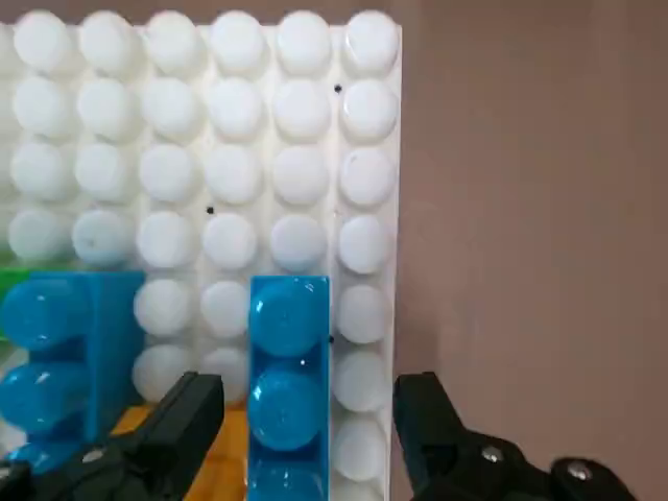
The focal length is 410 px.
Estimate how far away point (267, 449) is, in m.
0.14
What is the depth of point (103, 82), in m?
0.19
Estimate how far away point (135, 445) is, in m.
0.10
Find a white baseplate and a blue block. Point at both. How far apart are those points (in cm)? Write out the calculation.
White baseplate: pixel (365, 157), depth: about 18.4 cm
Blue block: pixel (287, 387), depth: about 14.0 cm
Offset across the image: about 9.6 cm
Depth offset = 18.4 - 14.0 = 4.4 cm
Total distance = sqrt(offset across the image^2 + depth offset^2) = sqrt(9.6^2 + 4.4^2) = 10.6 cm
